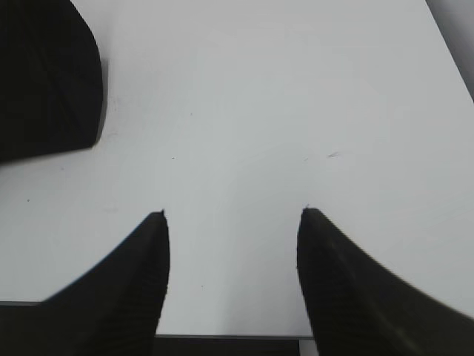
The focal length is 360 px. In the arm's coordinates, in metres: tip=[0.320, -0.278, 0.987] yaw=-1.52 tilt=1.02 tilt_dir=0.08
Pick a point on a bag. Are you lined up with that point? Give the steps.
Bag: at (44, 74)
Going straight down, the gripper lands at: (243, 344)
Error right in the picture ≈ -0.175 m
Error up in the picture ≈ 0.212 m
Picture right, in the arm's axes = (cos(yaw), sin(yaw)) = (cos(-1.52), sin(-1.52)) = (0.051, -0.999)
Picture up, in the arm's axes = (-sin(yaw), cos(yaw)) = (0.999, 0.051)
Move = error right × picture right + error up × picture up = -0.175 × (0.051, -0.999) + 0.212 × (0.999, 0.051) = (0.203, 0.186) m
Goal = tip + move = (0.320, -0.278) + (0.203, 0.186) = (0.523, -0.092) m
Length of the move = √(0.203² + 0.186²) = 0.275 m
Lined up (within 0.02 m)? 0.275 ≥ 0.02, so no
